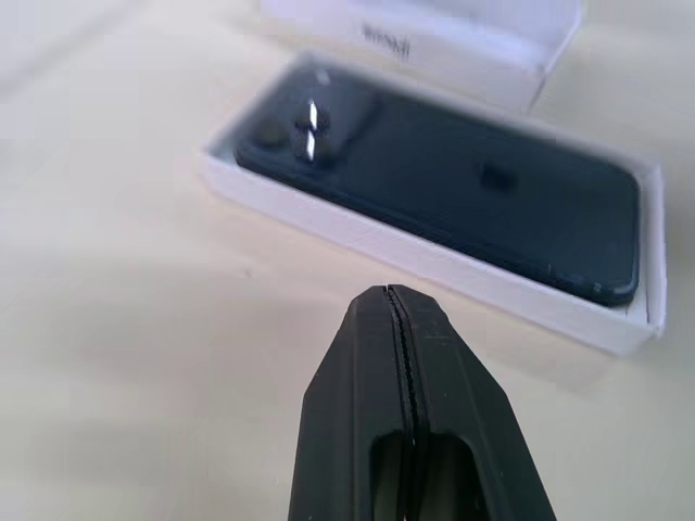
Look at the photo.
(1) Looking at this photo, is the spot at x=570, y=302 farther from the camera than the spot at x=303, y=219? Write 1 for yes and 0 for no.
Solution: 0
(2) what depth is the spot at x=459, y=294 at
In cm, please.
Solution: Approx. 16.1 centimeters.
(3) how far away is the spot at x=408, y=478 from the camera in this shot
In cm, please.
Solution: Approx. 6.2 centimeters.
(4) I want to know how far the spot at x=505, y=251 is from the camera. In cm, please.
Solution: Approx. 14.4 centimeters.
